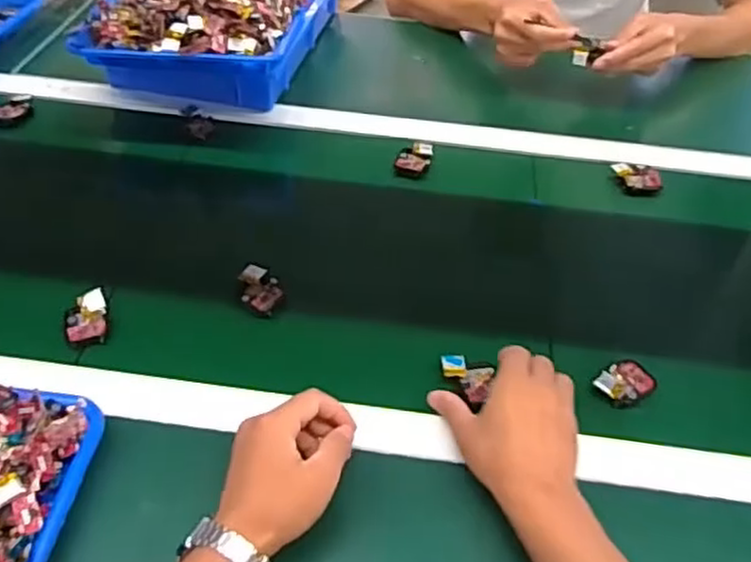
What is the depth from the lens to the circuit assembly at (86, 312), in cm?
63.2
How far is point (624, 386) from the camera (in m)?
0.611
